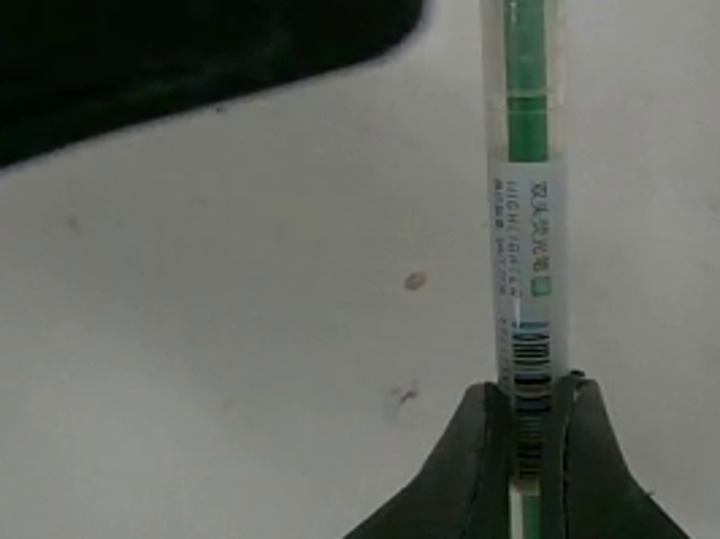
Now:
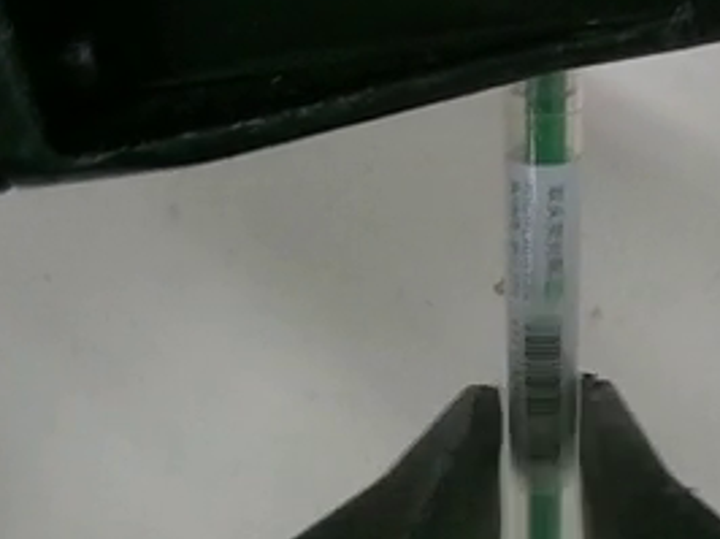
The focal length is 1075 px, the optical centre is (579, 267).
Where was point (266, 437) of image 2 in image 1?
[187, 449]
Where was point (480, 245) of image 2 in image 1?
[390, 239]
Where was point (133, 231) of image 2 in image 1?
[37, 243]
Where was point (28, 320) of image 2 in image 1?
out of view
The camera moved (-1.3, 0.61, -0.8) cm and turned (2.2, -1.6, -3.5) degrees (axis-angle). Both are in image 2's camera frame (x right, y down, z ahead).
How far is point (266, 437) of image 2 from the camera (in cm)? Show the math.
Same point in image 1: (187, 449)
Lens distortion: small
With the camera's turn undone = (187, 449) rotated by (-2.2, 1.6, 3.5) degrees = (207, 466)
Disparity in x = 207 - 266 = -59 px
Pixels from centre = 207 - 579 = -372 px
Depth = (focal length · move right - pixels from centre · move ahead) / disparity = (1075 · (-1.3) - (-372) · (-0.8)) / (-59) = (-1397.5 - 297.6) / (-59) = -1695.1 / (-59) = 28.7 cm
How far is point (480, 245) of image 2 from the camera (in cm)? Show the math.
Same point in image 1: (390, 239)
Lens distortion: small
With the camera's turn undone = (390, 239) rotated by (-2.2, 1.6, 3.5) degrees = (422, 270)
Disparity in x = 422 - 480 = -58 px
Pixels from centre = 422 - 579 = -157 px
Depth = (focal length · move right - pixels from centre · move ahead) / disparity = (1075 · (-1.3) - (-157) · (-0.8)) / (-58) = (-1397.5 - 125.6) / (-58) = -1523.1 / (-58) = 26.3 cm
